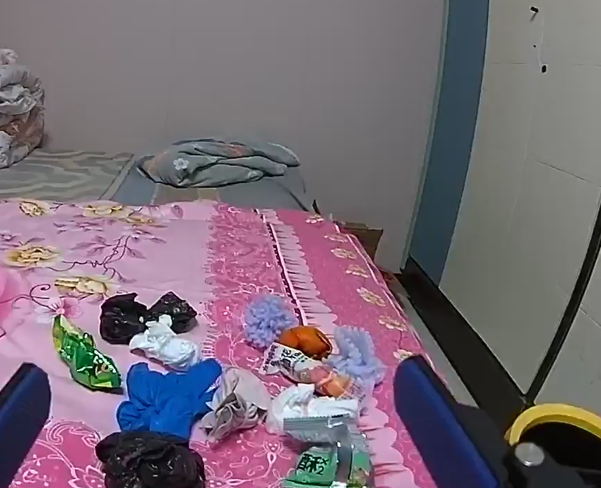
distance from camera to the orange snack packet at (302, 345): 49 cm
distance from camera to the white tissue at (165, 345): 44 cm
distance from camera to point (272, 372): 46 cm
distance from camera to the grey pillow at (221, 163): 142 cm
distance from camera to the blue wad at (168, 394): 35 cm
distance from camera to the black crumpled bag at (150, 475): 24 cm
